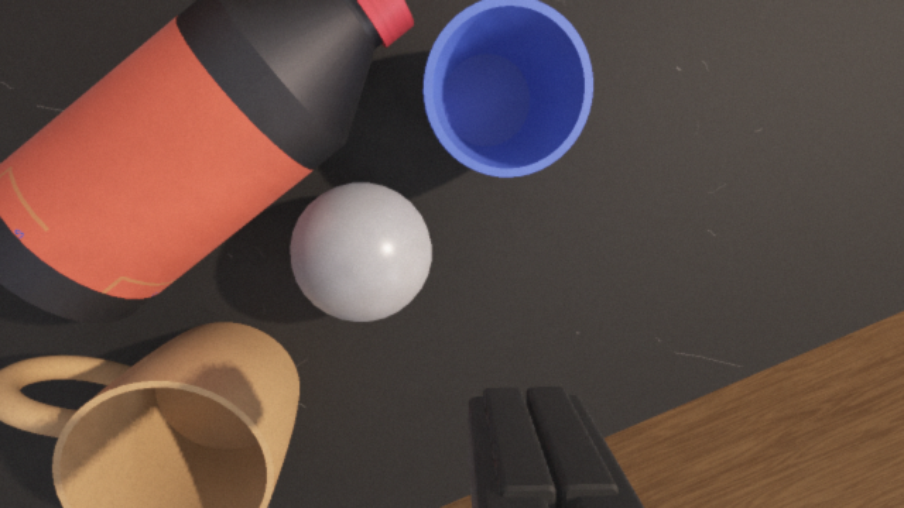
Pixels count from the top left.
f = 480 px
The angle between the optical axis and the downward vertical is 14°.
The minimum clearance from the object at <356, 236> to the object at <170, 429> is 4 cm.
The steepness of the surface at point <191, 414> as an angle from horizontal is 0°.
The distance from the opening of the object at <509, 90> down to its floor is 5 cm.
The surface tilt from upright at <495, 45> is 16°.
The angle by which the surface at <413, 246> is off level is 50°.
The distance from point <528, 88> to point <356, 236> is 11 cm.
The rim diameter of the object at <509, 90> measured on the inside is 5 cm.
